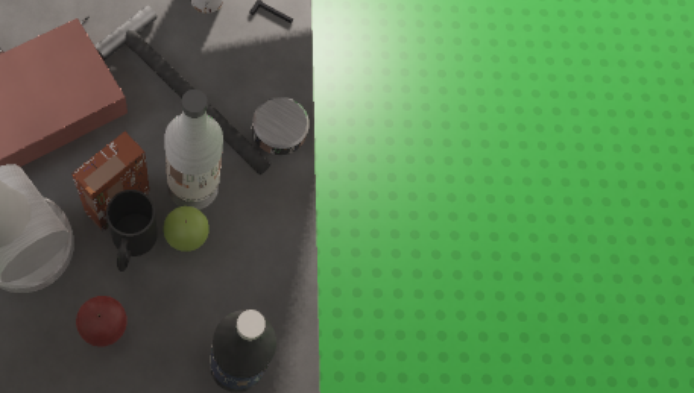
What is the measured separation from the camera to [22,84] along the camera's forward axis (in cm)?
125.2

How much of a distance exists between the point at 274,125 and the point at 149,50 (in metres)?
0.228

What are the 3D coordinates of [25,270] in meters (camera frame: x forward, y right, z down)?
(1.138, -0.424, 0.099)

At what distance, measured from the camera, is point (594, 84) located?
2375 mm

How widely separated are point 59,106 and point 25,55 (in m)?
0.101

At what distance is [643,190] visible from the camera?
229.7 cm

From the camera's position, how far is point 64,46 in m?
1.282

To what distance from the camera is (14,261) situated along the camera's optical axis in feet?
3.554

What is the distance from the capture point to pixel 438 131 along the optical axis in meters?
2.258

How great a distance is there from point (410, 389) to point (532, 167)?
2.088 feet

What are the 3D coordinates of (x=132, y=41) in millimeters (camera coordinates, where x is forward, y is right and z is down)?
(1340, -330, -240)

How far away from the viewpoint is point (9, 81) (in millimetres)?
1250

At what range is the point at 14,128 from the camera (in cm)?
122.8

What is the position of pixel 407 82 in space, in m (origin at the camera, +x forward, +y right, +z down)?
(2.289, 0.153, -0.291)

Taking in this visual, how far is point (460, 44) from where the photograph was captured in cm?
235.1
